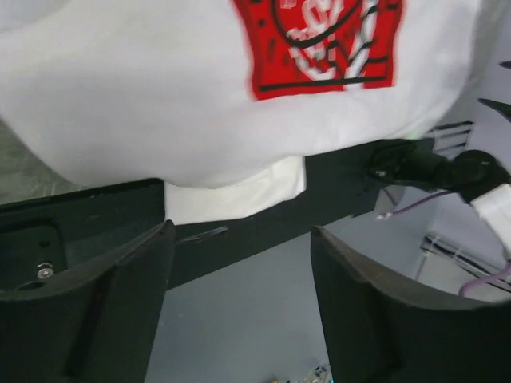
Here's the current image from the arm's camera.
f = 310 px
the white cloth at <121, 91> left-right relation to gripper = Left.
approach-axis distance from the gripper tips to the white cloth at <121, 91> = 11.3 centimeters.
